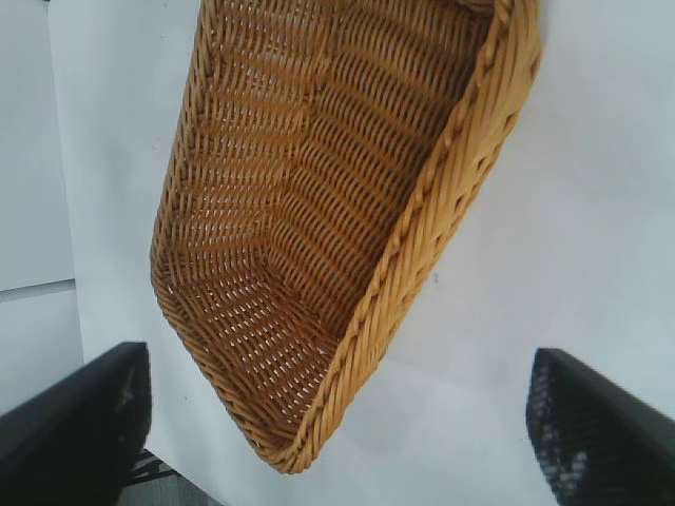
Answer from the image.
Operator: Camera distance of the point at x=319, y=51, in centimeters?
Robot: 34.2 centimeters
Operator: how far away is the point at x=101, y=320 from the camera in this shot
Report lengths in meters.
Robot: 0.627 meters
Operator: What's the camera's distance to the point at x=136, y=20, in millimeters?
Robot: 523 millimeters
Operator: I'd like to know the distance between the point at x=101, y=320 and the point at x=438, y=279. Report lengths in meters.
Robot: 0.465 meters
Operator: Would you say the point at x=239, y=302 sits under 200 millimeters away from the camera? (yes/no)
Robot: no
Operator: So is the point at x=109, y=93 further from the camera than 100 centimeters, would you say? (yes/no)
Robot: no
